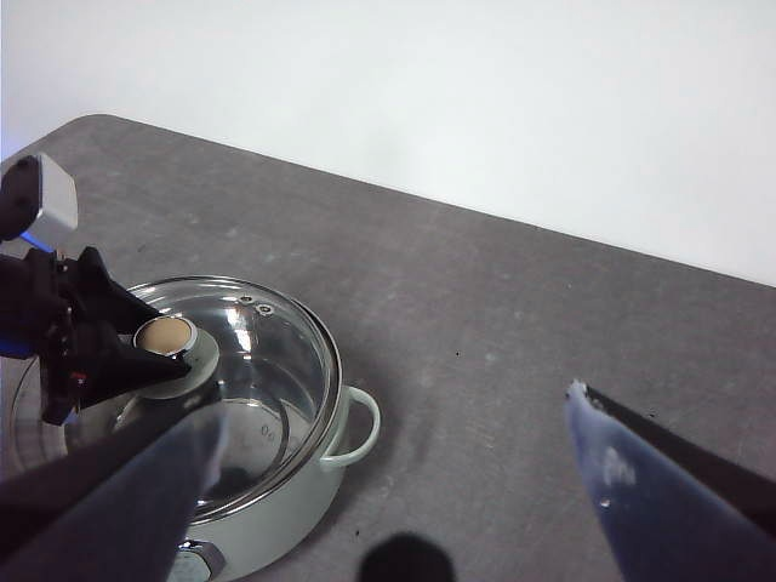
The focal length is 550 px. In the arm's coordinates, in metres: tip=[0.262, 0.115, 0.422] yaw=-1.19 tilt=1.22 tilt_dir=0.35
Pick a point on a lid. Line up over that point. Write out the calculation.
Lid: pixel (275, 372)
Going straight down, the gripper lands: below the image
Gap right in the image: about -0.092 m
Gap up in the image: about 0.279 m
Image right, in the arm's axes = (cos(yaw), sin(yaw)) = (cos(-1.19), sin(-1.19)) = (0.372, -0.928)
Image up, in the arm's axes = (-sin(yaw), cos(yaw)) = (0.928, 0.372)
Move = gap right * image right + gap up * image up = -0.092 * (0.372, -0.928) + 0.279 * (0.928, 0.372) = (0.225, 0.189) m
Goal = tip + move = (0.262, 0.115) + (0.225, 0.189) = (0.487, 0.304) m
Distance to move = sqrt(0.225^2 + 0.189^2) = 0.294 m
Already lined up (within 0.02 m)? 0.294 >= 0.02, so no
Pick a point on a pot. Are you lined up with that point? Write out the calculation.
Pot: pixel (233, 534)
Going straight down, the gripper lands: below the image
Gap right in the image: about -0.089 m
Gap up in the image: about 0.096 m
Image right, in the arm's axes = (cos(yaw), sin(yaw)) = (cos(-1.19), sin(-1.19)) = (0.372, -0.928)
Image up, in the arm's axes = (-sin(yaw), cos(yaw)) = (0.928, 0.372)
Move = gap right * image right + gap up * image up = -0.089 * (0.372, -0.928) + 0.096 * (0.928, 0.372) = (0.056, 0.118) m
Goal = tip + move = (0.262, 0.115) + (0.056, 0.118) = (0.318, 0.233) m
Distance to move = sqrt(0.056^2 + 0.118^2) = 0.131 m
Lined up (within 0.02 m)? 0.131 >= 0.02, so no
